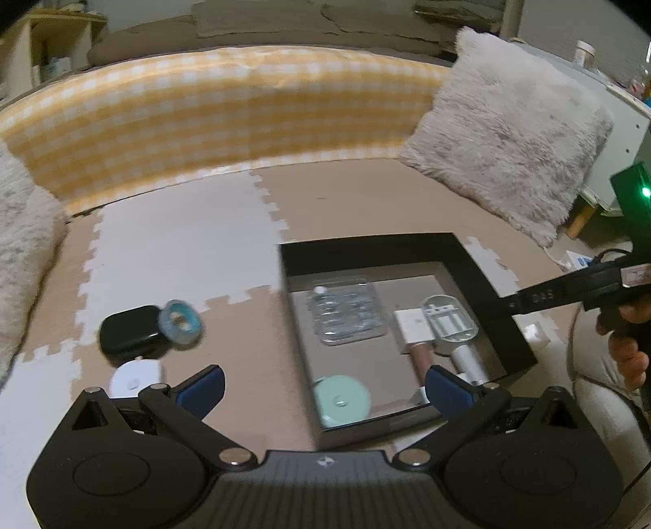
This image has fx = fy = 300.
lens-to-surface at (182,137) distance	403 millimeters
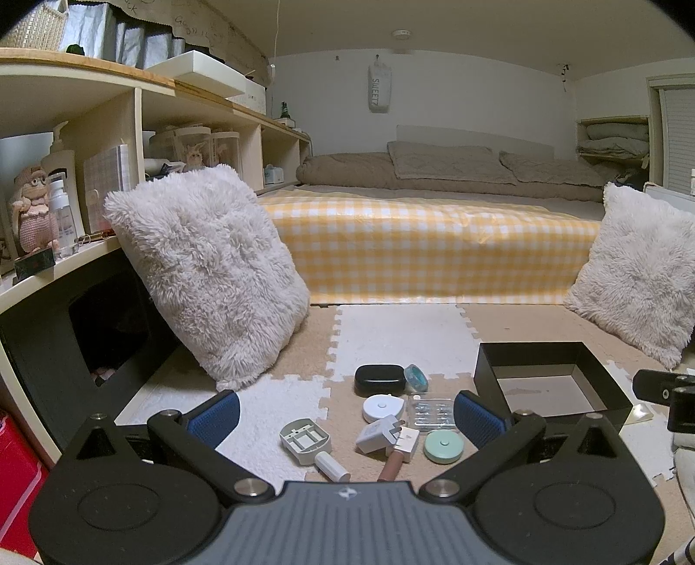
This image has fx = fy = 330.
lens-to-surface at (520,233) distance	655 millimeters
